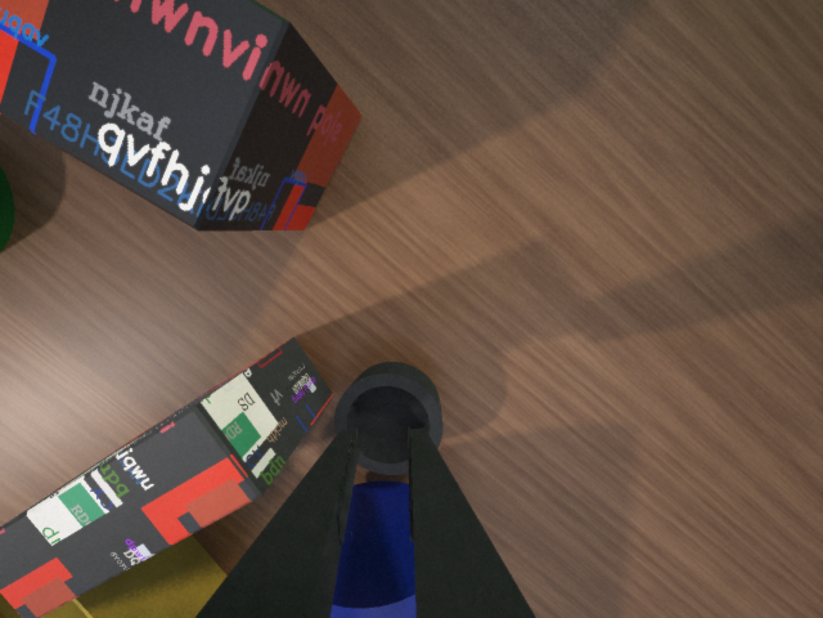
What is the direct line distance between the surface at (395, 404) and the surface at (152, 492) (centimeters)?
8

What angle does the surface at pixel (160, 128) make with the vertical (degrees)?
90

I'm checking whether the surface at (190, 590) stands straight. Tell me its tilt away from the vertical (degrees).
0

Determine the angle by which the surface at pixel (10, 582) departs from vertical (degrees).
90

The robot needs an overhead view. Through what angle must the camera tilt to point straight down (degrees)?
13

